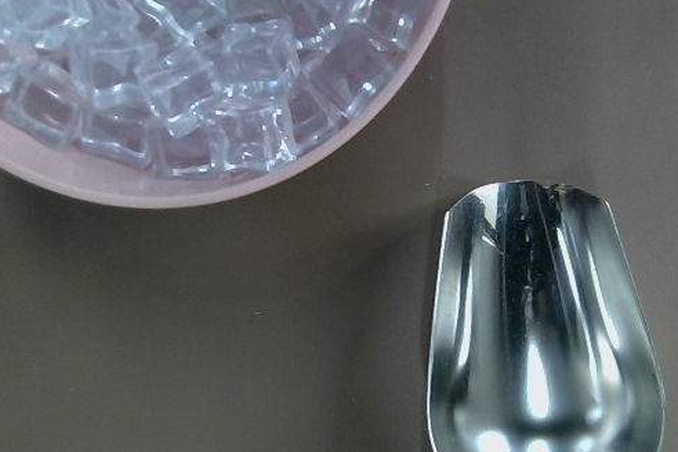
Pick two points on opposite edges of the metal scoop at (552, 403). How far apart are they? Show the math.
Actual size ≈ 9.9 cm
Opposite edges: (425, 403), (664, 403)
Apparent size = 664 - 425 = 239 px
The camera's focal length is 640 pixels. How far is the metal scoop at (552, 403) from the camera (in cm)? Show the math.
Depth = focal length · actual size / apparent size = 640 · 9.9 / 239 = 26.5 cm
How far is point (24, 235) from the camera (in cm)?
30.1
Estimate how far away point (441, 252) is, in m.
0.272
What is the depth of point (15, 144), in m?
0.214
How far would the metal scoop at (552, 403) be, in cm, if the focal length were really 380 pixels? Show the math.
Depth = focal length · actual size / apparent size = 380 · 9.9 / 239 = 15.7 cm
